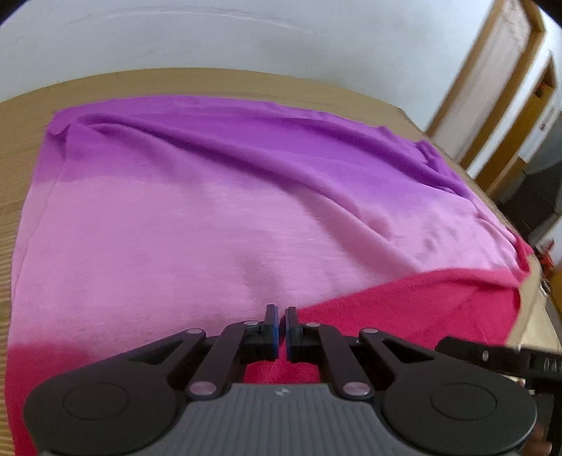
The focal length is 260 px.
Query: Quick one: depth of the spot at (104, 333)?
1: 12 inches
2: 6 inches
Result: 2
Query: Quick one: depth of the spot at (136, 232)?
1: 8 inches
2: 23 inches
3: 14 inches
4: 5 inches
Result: 1
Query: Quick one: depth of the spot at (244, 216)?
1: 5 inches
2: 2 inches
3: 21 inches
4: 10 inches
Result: 4
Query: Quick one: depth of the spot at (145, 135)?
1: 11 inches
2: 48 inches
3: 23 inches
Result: 1
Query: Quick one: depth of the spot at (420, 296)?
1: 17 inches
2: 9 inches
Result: 2
